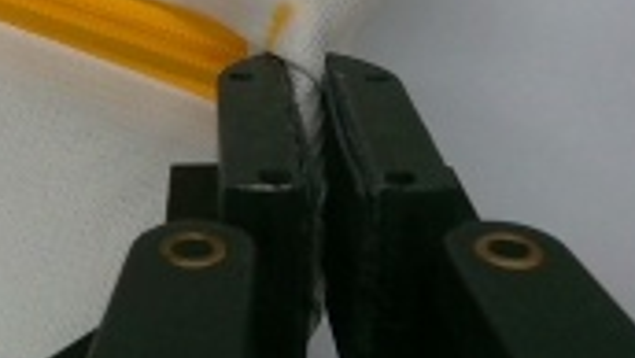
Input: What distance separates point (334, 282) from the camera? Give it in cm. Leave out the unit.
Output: 8.8
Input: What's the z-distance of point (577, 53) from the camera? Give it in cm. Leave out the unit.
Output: 17.2
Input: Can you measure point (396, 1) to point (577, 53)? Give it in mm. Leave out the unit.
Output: 39
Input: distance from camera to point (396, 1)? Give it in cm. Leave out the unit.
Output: 16.9
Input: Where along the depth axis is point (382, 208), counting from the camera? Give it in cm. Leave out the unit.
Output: 7.6
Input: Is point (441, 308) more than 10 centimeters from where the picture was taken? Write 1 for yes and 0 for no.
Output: 0
